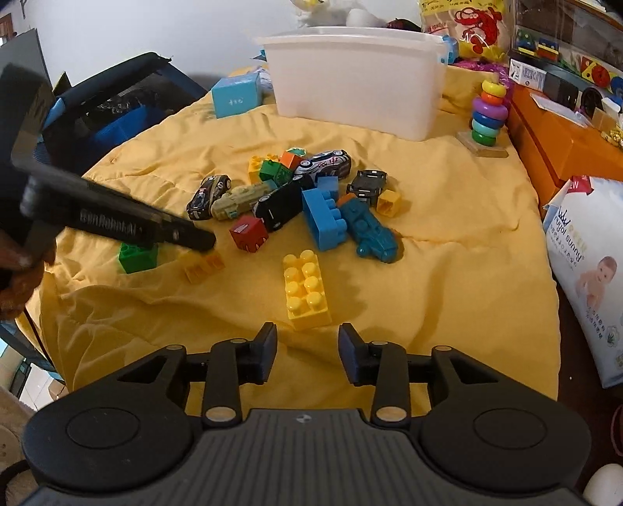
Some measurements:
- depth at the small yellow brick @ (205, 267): 21.9 cm
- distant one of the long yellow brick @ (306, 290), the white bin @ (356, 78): The white bin
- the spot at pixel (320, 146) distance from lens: 33.4 cm
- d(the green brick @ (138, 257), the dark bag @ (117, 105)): 79.5 cm
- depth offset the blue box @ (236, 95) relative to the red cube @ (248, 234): 21.5 cm
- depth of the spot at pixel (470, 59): 44.1 cm
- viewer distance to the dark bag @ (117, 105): 66.5 cm
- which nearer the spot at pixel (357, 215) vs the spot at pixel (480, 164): The spot at pixel (357, 215)
